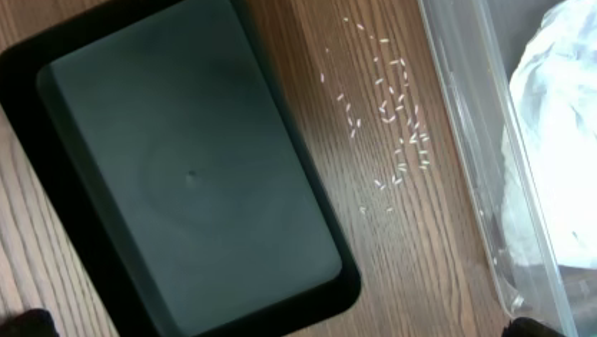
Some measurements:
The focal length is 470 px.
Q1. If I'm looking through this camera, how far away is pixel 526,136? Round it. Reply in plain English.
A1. The distance between the lens and pixel 526,136 is 35 cm.

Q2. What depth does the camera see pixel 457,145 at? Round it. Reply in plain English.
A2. The estimated depth of pixel 457,145 from the camera is 37 cm.

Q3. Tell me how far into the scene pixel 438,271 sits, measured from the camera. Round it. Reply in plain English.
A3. The depth of pixel 438,271 is 39 cm.

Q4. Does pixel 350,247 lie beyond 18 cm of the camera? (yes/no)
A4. yes

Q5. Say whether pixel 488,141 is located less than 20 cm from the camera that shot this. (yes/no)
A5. no

